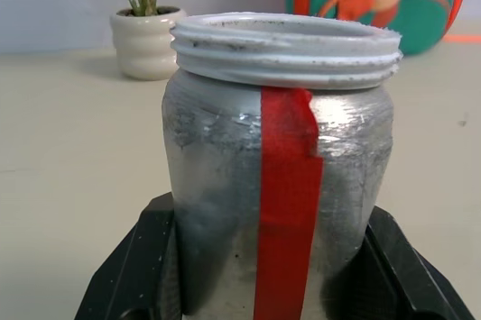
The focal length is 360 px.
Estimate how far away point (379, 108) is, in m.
0.062
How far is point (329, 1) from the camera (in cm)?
44.3
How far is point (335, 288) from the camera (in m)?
0.070
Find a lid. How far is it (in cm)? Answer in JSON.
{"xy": [272, 50], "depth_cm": 5.6}
